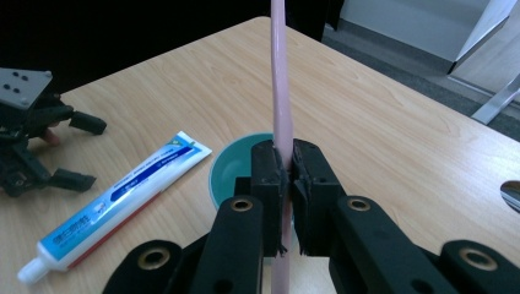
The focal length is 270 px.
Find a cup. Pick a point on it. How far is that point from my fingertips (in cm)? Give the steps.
Where the fingertips would meet: pixel (280, 162), depth: about 11.2 cm
Cup: pixel (237, 165), depth: about 23.6 cm
Ahead = object depth - fingertip depth = 23.6 - 11.2 = 12.4 cm
Right of the fingertips: about -2.8 cm
Down from the fingertips: about 1.1 cm
Straight-line distance = sqrt(ahead^2 + right^2 + down^2) = sqrt(12.4^2 + (-2.8)^2 + 1.1^2) = 12.8 cm
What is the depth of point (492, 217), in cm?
27.6
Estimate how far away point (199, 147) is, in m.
0.339
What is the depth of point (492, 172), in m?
0.312
